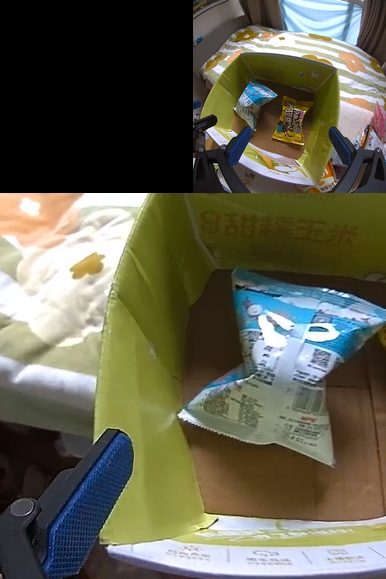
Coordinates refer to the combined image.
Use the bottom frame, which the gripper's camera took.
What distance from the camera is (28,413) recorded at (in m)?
0.60

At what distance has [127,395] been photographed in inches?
6.91

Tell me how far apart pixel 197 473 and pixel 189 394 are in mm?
62

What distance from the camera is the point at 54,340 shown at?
19.94 inches

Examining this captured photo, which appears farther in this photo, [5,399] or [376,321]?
[5,399]

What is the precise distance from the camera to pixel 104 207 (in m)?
0.60

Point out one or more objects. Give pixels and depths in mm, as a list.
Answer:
- open green cardboard box (139,340): 201 mm
- blue snack bag (286,374): 210 mm

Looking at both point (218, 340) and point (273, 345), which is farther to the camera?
point (218, 340)

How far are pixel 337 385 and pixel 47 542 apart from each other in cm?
25.3

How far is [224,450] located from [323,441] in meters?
0.07

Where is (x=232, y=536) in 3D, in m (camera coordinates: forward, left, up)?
(0.198, -0.019, -0.090)

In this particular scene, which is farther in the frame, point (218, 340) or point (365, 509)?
point (218, 340)

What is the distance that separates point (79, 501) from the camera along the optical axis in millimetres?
84

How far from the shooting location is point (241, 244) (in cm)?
27.8

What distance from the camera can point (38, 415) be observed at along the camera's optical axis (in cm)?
60.0

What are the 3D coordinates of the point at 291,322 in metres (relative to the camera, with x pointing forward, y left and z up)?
(0.218, -0.063, 0.041)

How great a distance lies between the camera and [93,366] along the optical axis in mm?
496

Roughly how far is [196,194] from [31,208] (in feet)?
1.69
